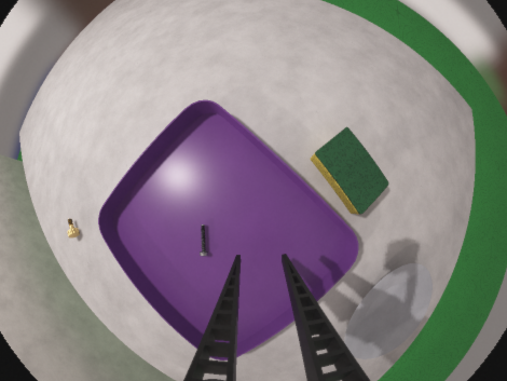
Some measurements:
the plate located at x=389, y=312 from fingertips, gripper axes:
right 22.4 cm / down 16.3 cm / forward 0.2 cm
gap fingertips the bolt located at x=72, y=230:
37.8 cm
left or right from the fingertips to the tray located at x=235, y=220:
left
